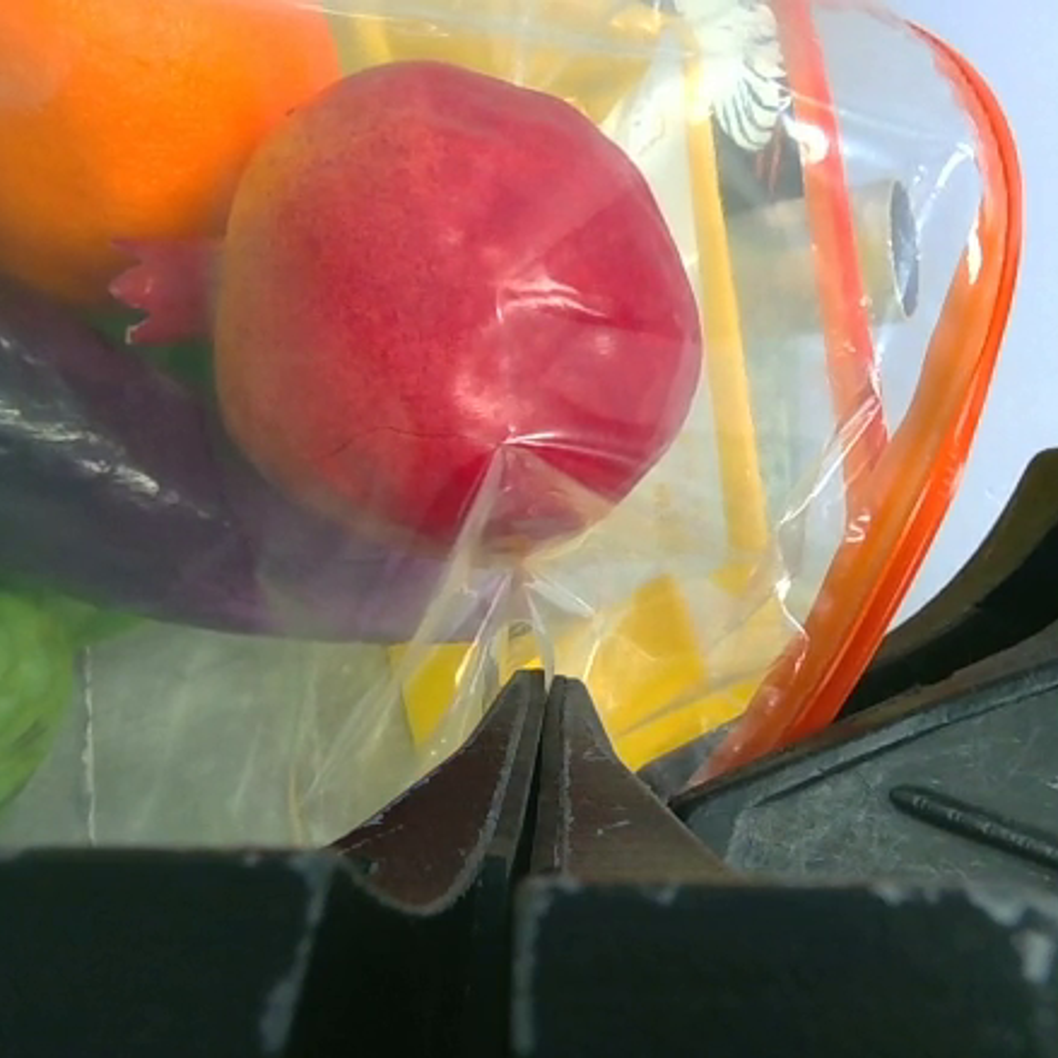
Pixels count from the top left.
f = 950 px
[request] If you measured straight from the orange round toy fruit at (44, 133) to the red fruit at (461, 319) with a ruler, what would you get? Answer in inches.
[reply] Roughly 3 inches in a straight line.
